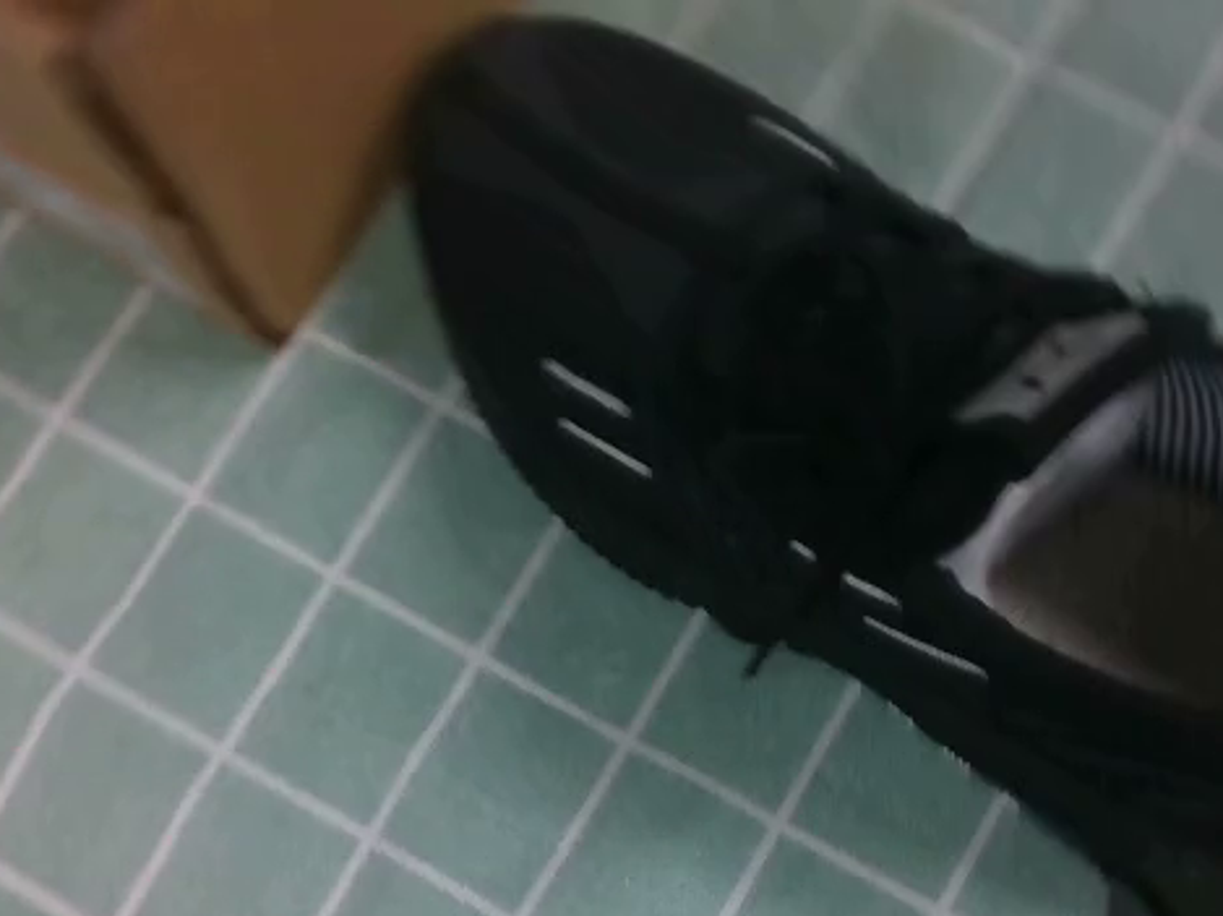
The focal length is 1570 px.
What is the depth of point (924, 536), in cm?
27.3
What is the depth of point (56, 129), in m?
0.296
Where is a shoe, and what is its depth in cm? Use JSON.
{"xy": [947, 468], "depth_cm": 26.8}
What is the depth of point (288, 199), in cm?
32.9
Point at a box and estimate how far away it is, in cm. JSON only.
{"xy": [209, 137], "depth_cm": 29.7}
